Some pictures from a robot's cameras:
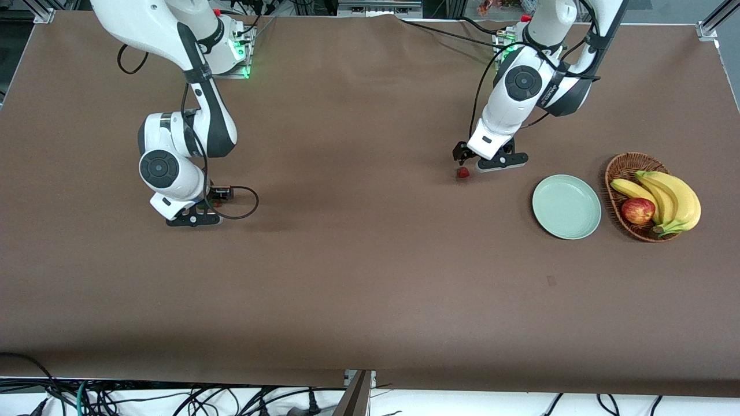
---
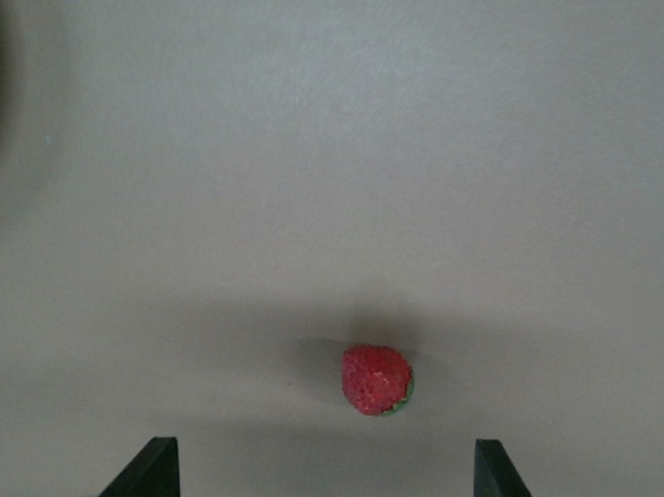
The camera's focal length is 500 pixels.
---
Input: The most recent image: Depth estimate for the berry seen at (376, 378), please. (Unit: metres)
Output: 0.211m
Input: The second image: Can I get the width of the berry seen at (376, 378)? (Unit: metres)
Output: 0.032m
